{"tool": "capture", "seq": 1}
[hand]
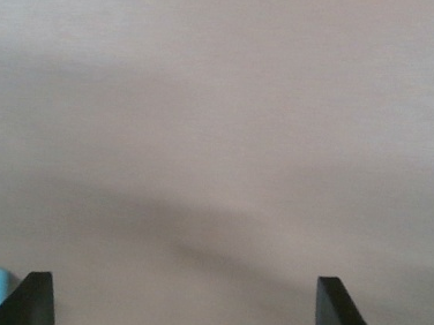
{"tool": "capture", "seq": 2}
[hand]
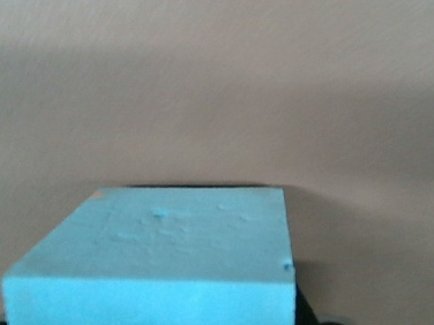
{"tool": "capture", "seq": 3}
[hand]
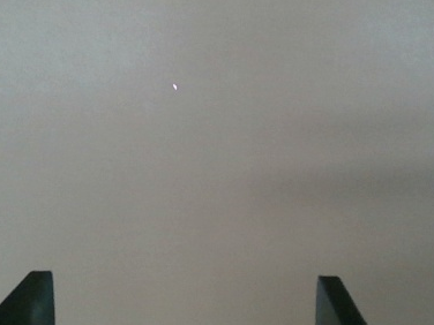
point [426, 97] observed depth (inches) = 25
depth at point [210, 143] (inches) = 25
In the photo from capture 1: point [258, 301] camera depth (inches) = 9
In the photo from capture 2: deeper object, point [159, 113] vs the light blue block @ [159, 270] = point [159, 113]
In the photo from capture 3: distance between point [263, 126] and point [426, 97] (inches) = 9
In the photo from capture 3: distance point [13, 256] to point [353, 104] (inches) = 21
